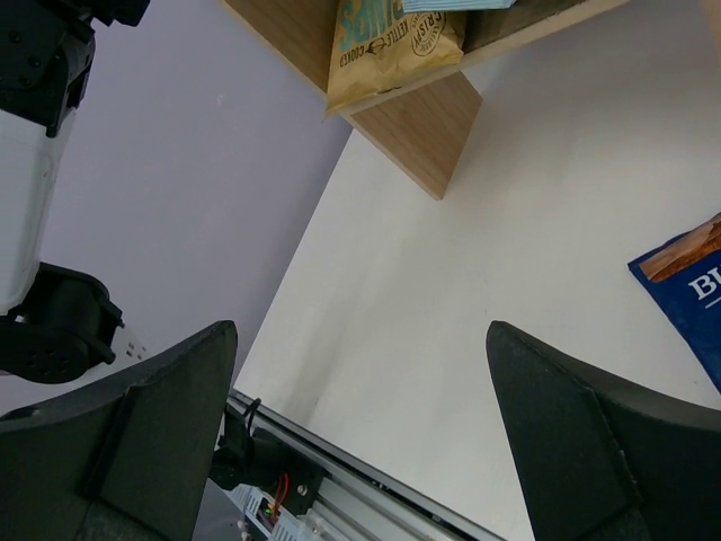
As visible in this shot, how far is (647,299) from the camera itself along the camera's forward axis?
0.40 meters

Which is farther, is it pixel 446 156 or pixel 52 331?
pixel 446 156

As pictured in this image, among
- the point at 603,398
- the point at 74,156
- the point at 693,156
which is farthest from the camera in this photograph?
the point at 74,156

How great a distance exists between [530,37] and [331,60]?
232 millimetres

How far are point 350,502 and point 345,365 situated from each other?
0.627 ft

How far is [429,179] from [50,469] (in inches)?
25.32

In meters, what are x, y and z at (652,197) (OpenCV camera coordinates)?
(0.290, -0.078, 0.439)

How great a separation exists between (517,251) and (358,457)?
323 millimetres

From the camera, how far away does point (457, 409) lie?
0.49m

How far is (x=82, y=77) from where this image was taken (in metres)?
0.29

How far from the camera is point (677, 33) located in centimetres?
50.9

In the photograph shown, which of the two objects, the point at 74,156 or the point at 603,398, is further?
the point at 74,156

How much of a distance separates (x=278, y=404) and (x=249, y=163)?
502 mm

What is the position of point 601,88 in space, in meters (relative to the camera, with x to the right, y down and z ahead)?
(0.299, -0.237, 0.553)

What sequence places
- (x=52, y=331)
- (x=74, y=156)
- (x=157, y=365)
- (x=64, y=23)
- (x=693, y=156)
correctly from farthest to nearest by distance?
(x=74, y=156) > (x=693, y=156) > (x=52, y=331) > (x=64, y=23) > (x=157, y=365)

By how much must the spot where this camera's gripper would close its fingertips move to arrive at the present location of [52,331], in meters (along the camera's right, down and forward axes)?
(-0.261, 0.028, 0.218)

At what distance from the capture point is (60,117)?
0.28 meters

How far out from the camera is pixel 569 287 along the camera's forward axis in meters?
0.46

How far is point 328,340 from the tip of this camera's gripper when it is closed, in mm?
582

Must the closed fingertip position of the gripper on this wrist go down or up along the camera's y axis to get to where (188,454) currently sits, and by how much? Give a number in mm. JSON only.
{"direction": "down", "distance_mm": 26}

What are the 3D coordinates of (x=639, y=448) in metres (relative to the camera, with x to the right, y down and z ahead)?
(0.043, 0.027, 0.068)

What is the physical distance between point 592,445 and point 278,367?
74.9cm

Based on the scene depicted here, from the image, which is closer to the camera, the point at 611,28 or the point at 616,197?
the point at 616,197

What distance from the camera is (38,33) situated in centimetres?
24.4

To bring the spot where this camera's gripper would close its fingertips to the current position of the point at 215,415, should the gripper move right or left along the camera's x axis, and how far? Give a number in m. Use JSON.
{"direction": "left", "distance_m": 0.042}

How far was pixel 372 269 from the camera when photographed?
72.7 cm

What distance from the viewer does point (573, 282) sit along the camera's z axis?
0.46 metres
